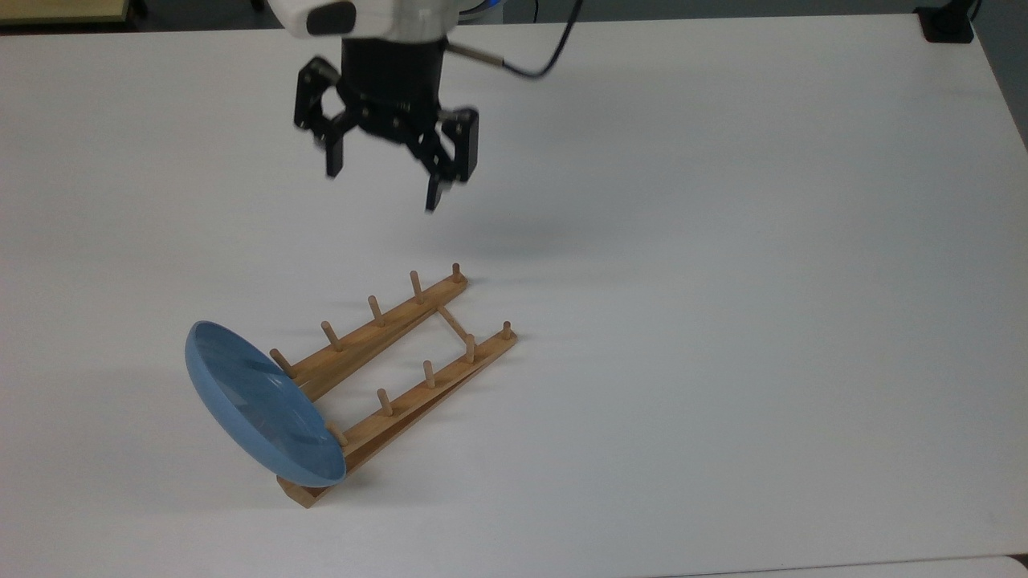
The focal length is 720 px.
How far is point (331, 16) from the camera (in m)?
0.451
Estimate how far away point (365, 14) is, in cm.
45.8
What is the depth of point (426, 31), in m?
0.480
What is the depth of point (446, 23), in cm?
48.9
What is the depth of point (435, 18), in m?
0.477
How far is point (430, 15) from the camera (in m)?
0.473
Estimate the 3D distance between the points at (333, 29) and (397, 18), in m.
0.041
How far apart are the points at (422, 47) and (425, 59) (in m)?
0.008
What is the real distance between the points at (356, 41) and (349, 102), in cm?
7.5
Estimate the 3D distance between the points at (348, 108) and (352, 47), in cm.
7.2
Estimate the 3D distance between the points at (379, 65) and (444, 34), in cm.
5.5
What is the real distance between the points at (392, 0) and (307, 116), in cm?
16.1
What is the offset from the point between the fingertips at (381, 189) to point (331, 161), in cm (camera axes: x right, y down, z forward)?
-4.0, -2.1, -1.8
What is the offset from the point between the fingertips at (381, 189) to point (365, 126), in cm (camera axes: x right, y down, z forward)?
-0.3, -4.2, -5.7
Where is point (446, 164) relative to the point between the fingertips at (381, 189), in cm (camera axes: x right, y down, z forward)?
6.1, -1.4, -4.0
